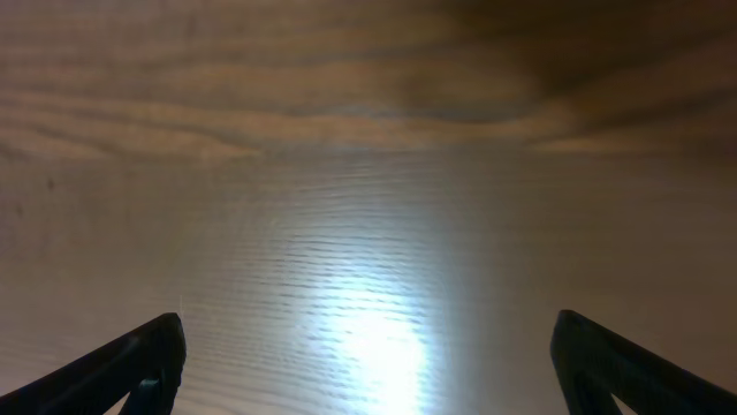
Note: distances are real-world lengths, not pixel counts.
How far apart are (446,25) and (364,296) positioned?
14.5cm

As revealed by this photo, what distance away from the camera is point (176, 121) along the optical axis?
0.22m

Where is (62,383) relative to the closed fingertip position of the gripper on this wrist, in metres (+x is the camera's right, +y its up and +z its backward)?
(-0.050, 0.005, 0.033)

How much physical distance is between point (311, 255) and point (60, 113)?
18.8 centimetres

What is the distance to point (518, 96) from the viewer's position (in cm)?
17.3

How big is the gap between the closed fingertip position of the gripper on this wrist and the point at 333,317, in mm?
128

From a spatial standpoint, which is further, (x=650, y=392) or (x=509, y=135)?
(x=509, y=135)

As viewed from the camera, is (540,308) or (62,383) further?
(540,308)

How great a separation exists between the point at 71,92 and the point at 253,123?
0.13 meters

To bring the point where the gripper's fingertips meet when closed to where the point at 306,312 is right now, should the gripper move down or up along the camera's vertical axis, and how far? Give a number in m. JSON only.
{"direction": "down", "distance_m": 0.028}

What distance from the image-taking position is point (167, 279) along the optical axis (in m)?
0.24

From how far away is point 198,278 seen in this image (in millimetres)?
235

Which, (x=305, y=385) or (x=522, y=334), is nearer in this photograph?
(x=522, y=334)

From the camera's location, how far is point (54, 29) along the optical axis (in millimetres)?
227

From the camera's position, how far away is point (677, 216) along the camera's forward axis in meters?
0.17

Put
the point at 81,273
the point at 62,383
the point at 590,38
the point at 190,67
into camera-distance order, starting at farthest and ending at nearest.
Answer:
the point at 81,273 > the point at 190,67 > the point at 590,38 > the point at 62,383

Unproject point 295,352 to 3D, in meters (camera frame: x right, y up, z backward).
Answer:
(-0.043, -0.089, -0.228)

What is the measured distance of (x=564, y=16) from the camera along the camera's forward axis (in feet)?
0.54

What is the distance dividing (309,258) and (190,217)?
80 mm

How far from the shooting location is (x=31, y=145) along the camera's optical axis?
248 mm

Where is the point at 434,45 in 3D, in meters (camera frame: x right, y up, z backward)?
(0.033, 0.077, -0.178)

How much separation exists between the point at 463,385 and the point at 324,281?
0.10m

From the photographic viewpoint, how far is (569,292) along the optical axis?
183 mm

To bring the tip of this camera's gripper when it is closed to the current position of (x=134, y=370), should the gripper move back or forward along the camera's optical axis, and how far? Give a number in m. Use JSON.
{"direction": "back", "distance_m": 0.019}

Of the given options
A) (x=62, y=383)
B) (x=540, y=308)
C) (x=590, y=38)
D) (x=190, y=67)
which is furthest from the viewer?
(x=190, y=67)

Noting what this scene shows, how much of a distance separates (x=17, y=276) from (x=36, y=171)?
8.5 cm

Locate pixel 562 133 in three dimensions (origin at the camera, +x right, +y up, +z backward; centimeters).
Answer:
(9.1, 3.4, -17.2)
